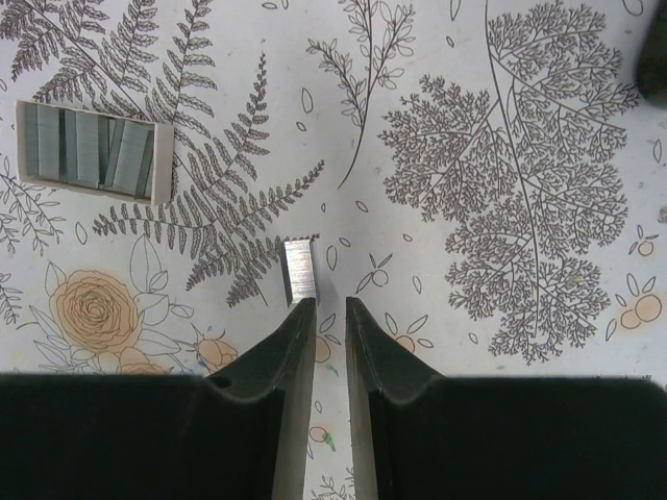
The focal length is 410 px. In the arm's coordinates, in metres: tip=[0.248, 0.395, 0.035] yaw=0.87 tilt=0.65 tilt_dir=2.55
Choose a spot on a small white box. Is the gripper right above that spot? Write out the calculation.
Small white box: at (163, 148)
Spot straight below the gripper: (334, 291)
Gap right in the image ≈ -0.063 m
Gap up in the image ≈ 0.057 m
Image right, in the arm's axes = (cos(yaw), sin(yaw)) = (cos(0.87), sin(0.87)) = (0.645, 0.764)
Image up, in the arm's axes = (-sin(yaw), cos(yaw)) = (-0.764, 0.645)
Move = gap right · image right + gap up · image up = -0.063 · (0.645, 0.764) + 0.057 · (-0.764, 0.645) = (-0.084, -0.011) m
Target = tip + move = (0.248, 0.395) + (-0.084, -0.011) = (0.164, 0.384) m
Distance to move = √((-0.084)² + (-0.011)²) = 0.085 m
Lined up (within 0.02 m)? 0.085 ≥ 0.02, so no
